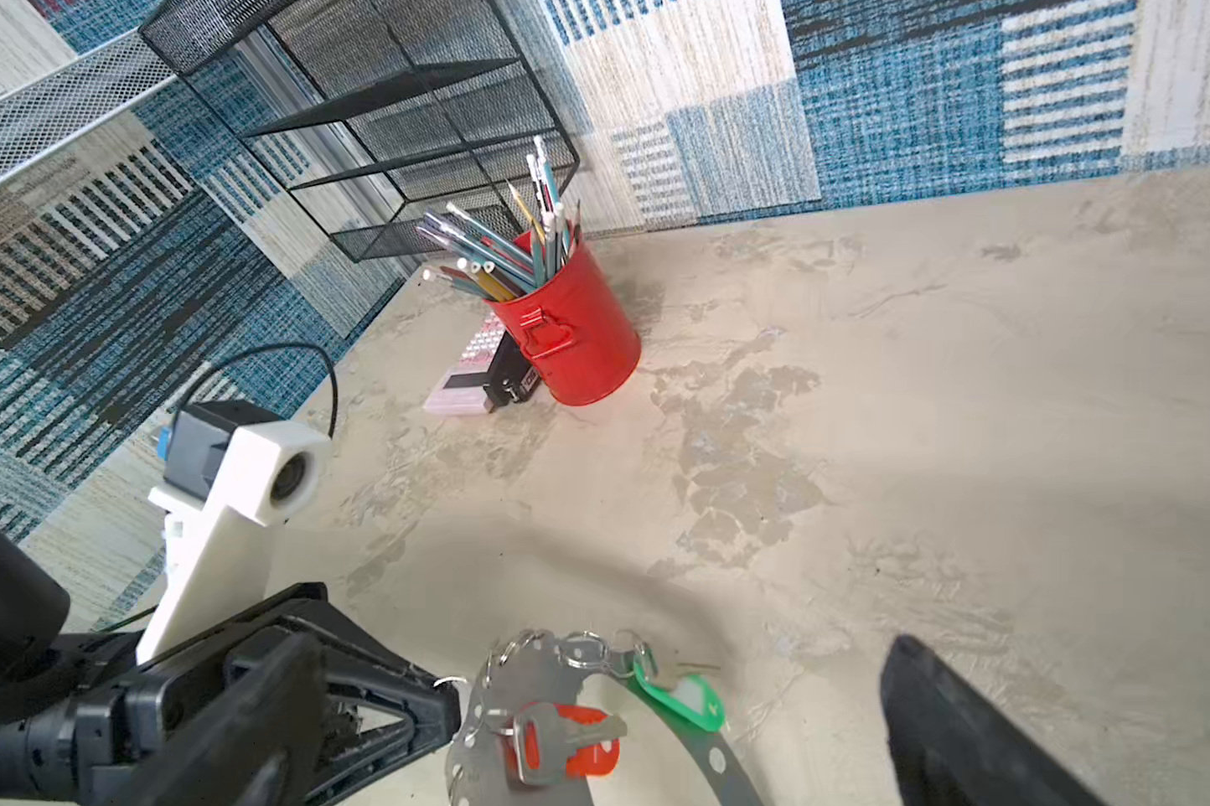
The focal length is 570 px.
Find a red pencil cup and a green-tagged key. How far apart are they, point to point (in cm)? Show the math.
Red pencil cup: at (571, 330), depth ≈ 42.3 cm
Green-tagged key: at (689, 700), depth ≈ 27.0 cm
Difference in the image plane ≈ 18.3 cm
Depth difference = 42.3 - 27.0 = 15.3 cm
Distance = √(difference in the image plane² + depth difference²) = √(18.3² + 15.3²) = 23.9 cm
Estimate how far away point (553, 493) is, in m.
0.430
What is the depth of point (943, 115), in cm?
44.2
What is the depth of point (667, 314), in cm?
50.8
